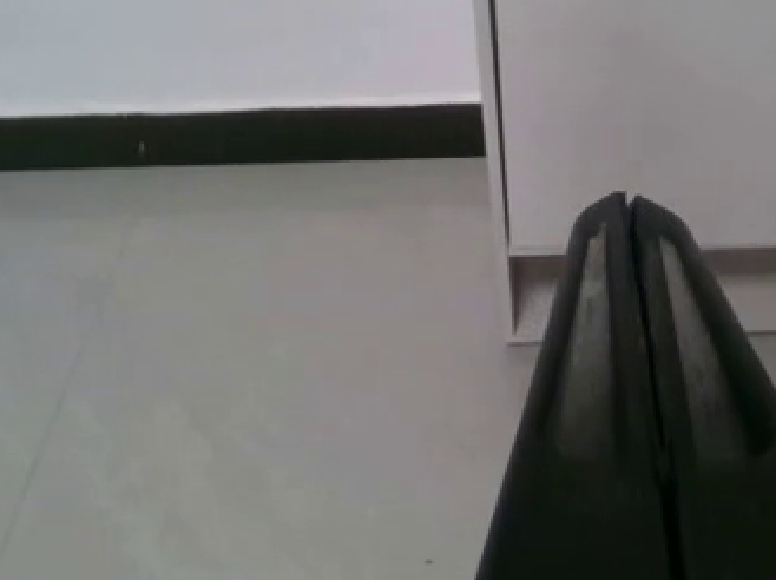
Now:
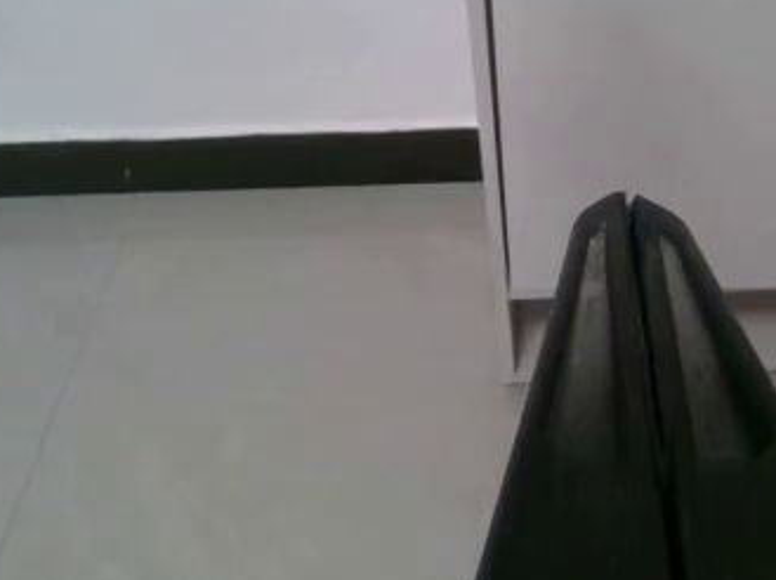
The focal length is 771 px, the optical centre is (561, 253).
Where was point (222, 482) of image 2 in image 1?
[236, 436]
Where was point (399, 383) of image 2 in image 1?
[404, 344]
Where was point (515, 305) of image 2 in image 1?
[514, 263]
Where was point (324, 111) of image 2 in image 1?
[331, 87]
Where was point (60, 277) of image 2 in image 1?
[76, 246]
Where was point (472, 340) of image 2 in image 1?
[474, 304]
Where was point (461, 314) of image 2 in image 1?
[462, 280]
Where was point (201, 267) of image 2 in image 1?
[212, 237]
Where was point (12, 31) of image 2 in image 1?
[34, 8]
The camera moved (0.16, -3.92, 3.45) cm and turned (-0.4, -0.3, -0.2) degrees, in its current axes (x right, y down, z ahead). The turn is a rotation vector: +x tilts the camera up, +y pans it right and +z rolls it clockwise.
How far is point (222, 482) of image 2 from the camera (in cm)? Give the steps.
In image 1: (236, 436)
Lens distortion: small
Corrected for the turn = (236, 436) rotated by (0.4, 0.3, 0.2) degrees = (241, 429)
Disparity in y = 429 − 482 = -53 px
Pixels from centre = 429 − 253 = 176 px
Depth = (focal length × move down − pixels from centre × move ahead) ÷ disparity = (771 × (-3.92) − 176 × 3.45) ÷ (-53) = (-3022.32 − 607.2) ÷ (-53) = -3629.52 ÷ (-53) = 68.5 cm
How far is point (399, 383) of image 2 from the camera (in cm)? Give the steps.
In image 1: (404, 344)
Lens distortion: small
Corrected for the turn = (404, 344) rotated by (0.4, 0.3, 0.2) degrees = (408, 338)
Disparity in y = 338 − 383 = -45 px
Pixels from centre = 338 − 253 = 85 px
Depth = (focal length × move down − pixels from centre × move ahead) ÷ disparity = (771 × (-3.92) − 85 × 3.45) ÷ (-45) = (-3022.32 − 293.25) ÷ (-45) = -3315.57 ÷ (-45) = 73.7 cm
